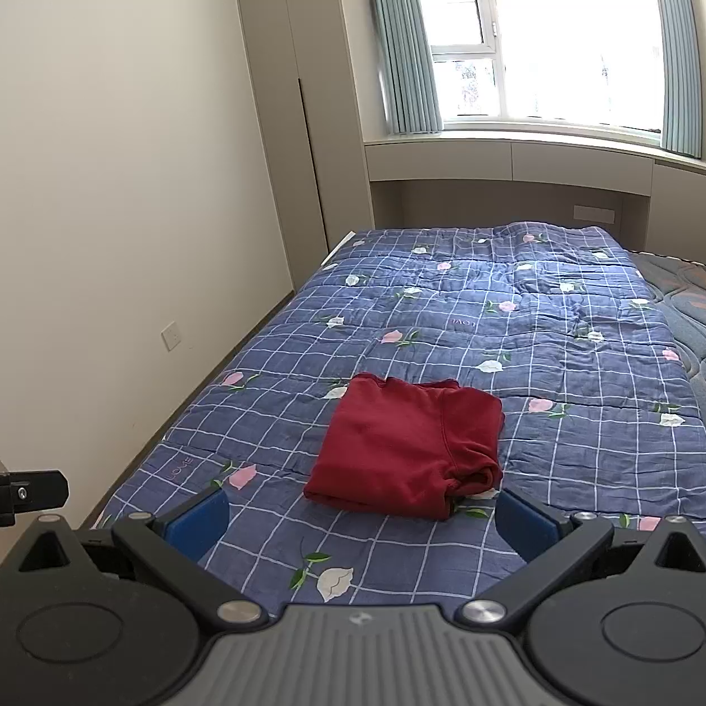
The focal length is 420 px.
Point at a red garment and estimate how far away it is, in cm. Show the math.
Position in the image: (406, 450)
Edges: (325, 437), (496, 455)
Apparent size = √((496 - 325)² + (455 - 437)²) = 172 px
Real size ≈ 24.3 cm
Depth = focal length · real size / apparent size = 420 · 24.3 / 172 = 59.3 cm
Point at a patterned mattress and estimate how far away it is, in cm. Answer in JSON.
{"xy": [702, 308], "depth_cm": 91.5}
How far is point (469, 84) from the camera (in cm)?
199.5
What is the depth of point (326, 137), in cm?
181.4
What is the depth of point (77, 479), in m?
1.203
